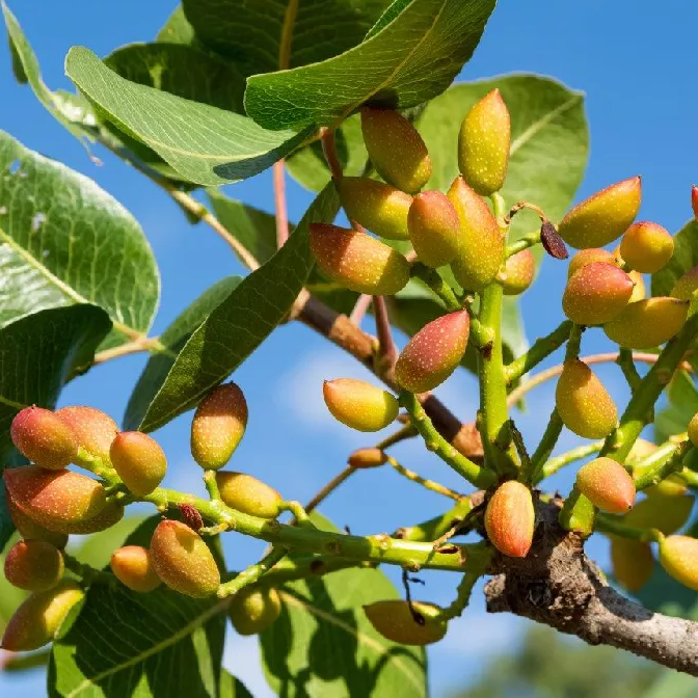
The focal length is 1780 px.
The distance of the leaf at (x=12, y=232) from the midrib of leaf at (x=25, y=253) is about 0.005 metres.
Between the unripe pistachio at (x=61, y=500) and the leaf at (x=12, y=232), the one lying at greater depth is the leaf.
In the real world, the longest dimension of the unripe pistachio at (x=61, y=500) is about 0.021 metres.
